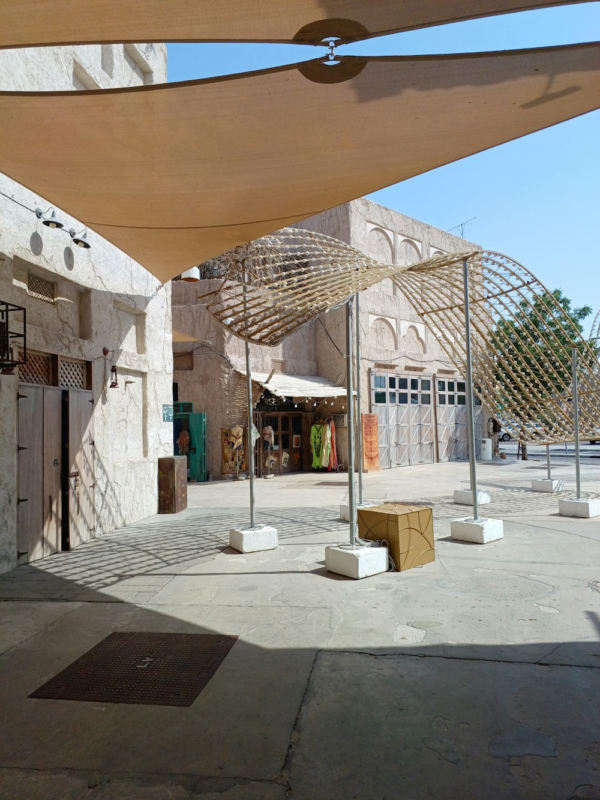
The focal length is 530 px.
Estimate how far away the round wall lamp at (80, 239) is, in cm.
626.2
